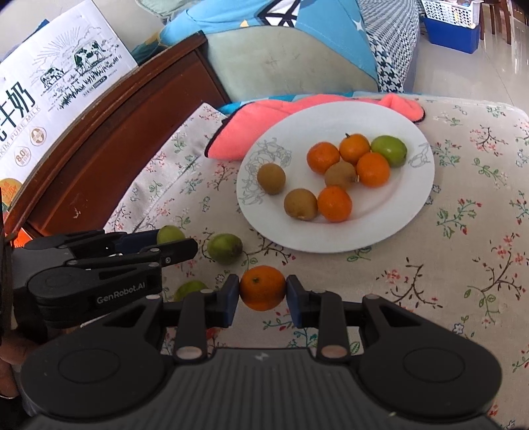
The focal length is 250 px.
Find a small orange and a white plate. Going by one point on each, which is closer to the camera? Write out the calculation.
Small orange: pixel (262, 284), depth ≈ 12.9 cm
White plate: pixel (390, 215), depth ≈ 17.7 cm
Compare the depths: 12.9 < 17.7
Closer to the camera: small orange
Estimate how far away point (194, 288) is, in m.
0.196
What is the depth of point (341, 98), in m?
0.289
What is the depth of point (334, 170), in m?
0.205
